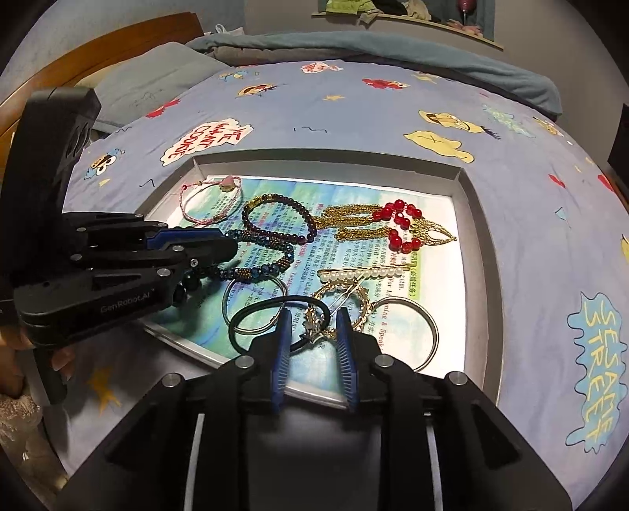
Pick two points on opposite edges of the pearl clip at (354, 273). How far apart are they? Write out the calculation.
Physical size ≈ 6.4 cm
Edge pixels: (318, 276), (411, 270)
Size in the image = √((411 - 318)² + (276 - 270)²) = 93 px
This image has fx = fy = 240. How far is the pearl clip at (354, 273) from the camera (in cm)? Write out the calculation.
Depth = focal length · physical size / size in the image = 240 · 6.4 / 93 = 16.5 cm
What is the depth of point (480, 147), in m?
0.269
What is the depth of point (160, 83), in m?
0.602
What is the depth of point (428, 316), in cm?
13.4
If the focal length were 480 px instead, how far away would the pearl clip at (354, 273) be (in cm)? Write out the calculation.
Depth = focal length · physical size / size in the image = 480 · 6.4 / 93 = 33.0 cm
